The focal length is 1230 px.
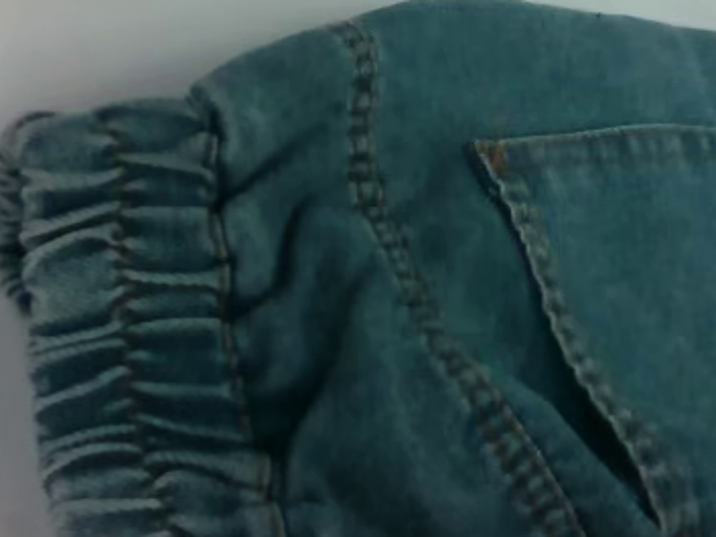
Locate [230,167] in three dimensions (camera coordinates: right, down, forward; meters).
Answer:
(-0.025, -0.020, 0.243)

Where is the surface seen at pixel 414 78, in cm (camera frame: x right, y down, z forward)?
(1.4, -4.7, 30.1)

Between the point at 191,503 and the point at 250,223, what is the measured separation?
5.8 centimetres

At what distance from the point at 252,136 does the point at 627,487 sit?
0.370 ft

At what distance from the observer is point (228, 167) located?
24.3 cm

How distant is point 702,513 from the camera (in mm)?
279

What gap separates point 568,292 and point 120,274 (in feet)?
0.402

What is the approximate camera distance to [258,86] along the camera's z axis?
256 mm

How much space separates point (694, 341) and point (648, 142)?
0.194 ft

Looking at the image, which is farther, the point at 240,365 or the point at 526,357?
the point at 526,357

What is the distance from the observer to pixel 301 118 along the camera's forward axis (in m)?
0.265

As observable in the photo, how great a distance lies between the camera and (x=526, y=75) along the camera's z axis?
0.328 meters

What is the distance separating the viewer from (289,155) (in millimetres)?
260

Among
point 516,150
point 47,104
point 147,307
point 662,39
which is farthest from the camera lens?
point 662,39

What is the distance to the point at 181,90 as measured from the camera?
0.280 metres

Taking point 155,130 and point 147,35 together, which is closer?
point 155,130

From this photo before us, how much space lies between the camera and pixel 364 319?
0.256 metres
